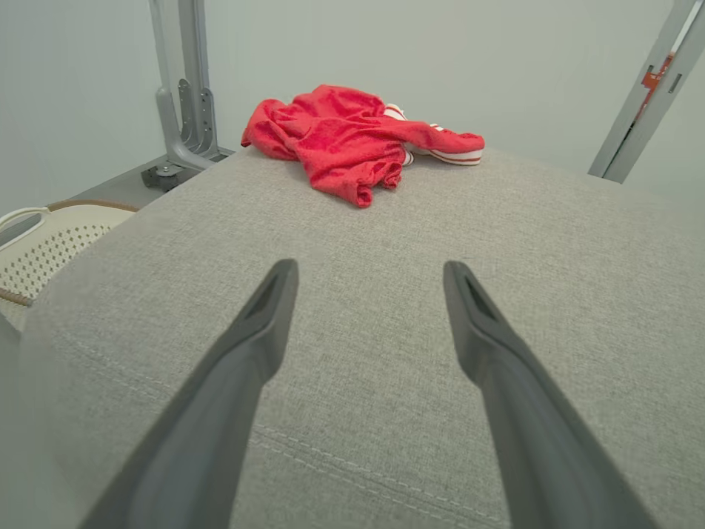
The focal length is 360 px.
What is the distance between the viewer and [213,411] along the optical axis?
65 millimetres

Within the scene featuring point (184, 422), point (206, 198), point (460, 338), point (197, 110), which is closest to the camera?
point (184, 422)

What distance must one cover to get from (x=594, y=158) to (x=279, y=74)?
74.5 centimetres

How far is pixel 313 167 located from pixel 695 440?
0.33 m

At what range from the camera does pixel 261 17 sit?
0.81 meters

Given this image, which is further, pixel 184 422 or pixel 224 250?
pixel 224 250

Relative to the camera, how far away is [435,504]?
0.17 metres

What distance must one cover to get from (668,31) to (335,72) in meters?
0.64

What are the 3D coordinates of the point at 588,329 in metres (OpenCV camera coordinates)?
(0.161, 0.044, 0.242)

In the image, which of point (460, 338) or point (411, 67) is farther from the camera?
point (411, 67)

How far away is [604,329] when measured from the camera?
24.3cm

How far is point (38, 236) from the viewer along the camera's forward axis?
610mm

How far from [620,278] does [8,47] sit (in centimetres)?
89.8

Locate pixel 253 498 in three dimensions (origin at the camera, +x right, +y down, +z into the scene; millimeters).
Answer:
(-50, 117, 183)

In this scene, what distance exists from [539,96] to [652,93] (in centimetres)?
19.9

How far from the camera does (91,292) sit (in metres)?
0.24

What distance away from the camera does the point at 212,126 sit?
1017 mm

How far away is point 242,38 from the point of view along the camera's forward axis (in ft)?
2.80

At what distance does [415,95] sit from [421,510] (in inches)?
31.43

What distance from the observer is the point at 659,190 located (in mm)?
727

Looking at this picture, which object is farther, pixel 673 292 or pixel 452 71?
pixel 452 71

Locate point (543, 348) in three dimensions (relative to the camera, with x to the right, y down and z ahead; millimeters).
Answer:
(122, 54, 229)

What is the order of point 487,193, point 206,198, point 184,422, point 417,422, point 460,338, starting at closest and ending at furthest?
point 184,422
point 460,338
point 417,422
point 206,198
point 487,193
